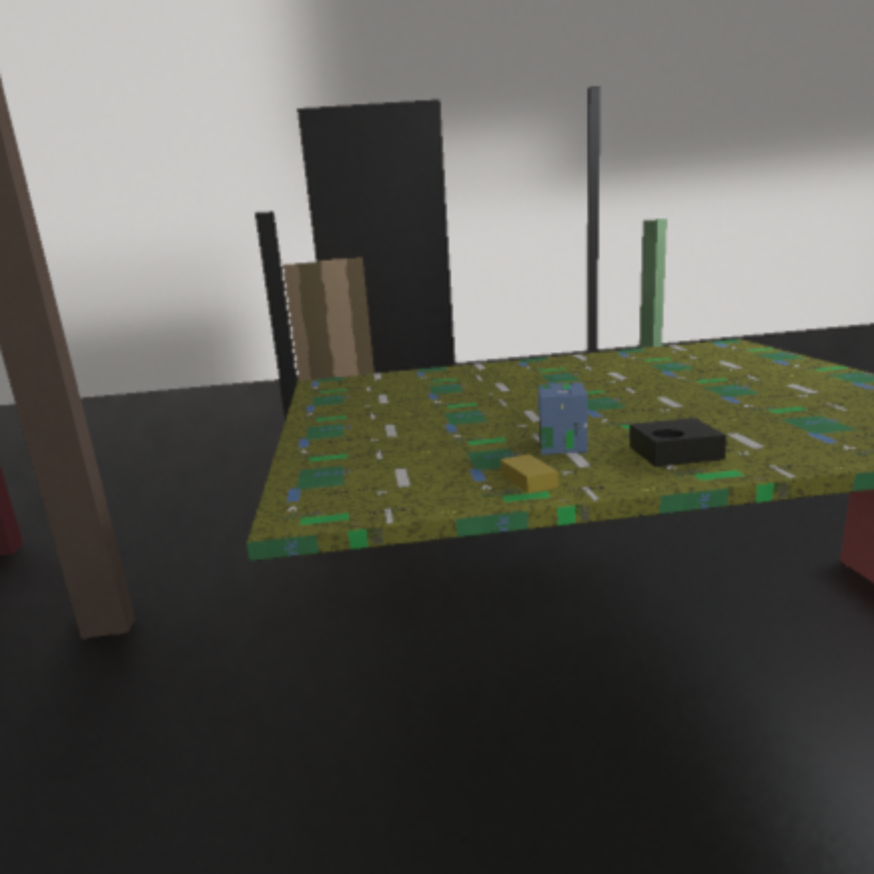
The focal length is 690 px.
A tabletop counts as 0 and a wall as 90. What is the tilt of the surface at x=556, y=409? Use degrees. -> 90
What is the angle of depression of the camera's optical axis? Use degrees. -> 16
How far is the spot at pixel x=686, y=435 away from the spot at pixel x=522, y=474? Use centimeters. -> 27.0
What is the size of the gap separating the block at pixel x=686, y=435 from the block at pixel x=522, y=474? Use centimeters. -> 16.5
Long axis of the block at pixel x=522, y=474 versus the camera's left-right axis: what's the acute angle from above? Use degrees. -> 70
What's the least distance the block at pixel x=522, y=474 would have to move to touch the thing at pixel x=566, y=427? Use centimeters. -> 7.8
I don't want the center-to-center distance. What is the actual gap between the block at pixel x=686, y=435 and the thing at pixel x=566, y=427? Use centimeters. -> 7.0
